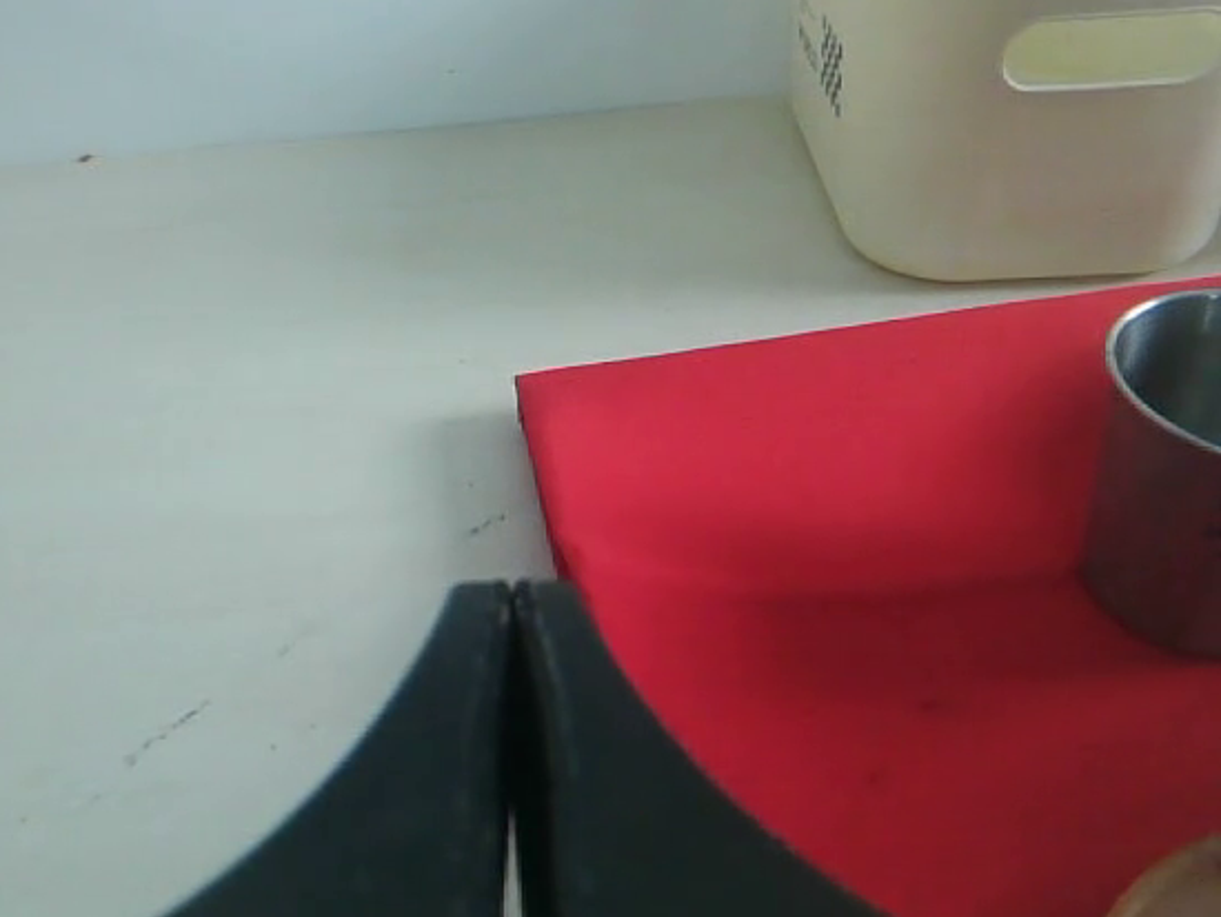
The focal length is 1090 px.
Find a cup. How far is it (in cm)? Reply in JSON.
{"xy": [1159, 467], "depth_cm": 27.5}
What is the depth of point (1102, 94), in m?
0.415
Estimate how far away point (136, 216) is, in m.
0.603
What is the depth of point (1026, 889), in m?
0.251
